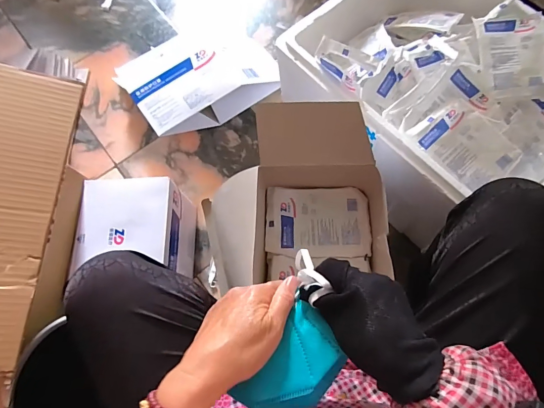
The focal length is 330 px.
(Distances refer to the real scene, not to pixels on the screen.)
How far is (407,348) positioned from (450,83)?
20.93 inches

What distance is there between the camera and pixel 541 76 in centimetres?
59.3

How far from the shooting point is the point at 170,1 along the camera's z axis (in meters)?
1.193

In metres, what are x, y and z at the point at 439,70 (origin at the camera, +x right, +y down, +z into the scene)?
(0.314, -0.245, 0.608)

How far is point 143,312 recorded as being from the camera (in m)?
0.400

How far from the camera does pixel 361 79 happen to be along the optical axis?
0.684 m

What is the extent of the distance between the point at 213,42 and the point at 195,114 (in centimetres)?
28.8

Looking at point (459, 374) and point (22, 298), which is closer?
point (459, 374)

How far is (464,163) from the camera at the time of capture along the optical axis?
0.575 metres

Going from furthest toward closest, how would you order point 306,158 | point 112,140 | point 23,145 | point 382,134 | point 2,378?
point 112,140 → point 382,134 → point 306,158 → point 23,145 → point 2,378

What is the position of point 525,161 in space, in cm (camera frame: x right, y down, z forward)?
(46.0, -7.6, 56.8)

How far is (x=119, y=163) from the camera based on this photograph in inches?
38.83

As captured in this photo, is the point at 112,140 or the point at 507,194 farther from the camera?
the point at 112,140

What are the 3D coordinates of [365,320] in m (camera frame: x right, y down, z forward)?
(0.080, 0.099, 0.270)

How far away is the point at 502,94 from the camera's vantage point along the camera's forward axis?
23.79 inches

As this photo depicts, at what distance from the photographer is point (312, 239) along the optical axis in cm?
58.7

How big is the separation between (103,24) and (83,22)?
0.065m

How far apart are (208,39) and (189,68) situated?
191 mm

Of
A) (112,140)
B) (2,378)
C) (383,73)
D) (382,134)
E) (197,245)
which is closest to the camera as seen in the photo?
(2,378)

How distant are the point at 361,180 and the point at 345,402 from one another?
0.388 meters

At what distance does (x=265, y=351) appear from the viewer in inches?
11.23

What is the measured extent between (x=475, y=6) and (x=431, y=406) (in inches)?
33.54

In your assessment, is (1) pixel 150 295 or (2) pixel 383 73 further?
(2) pixel 383 73
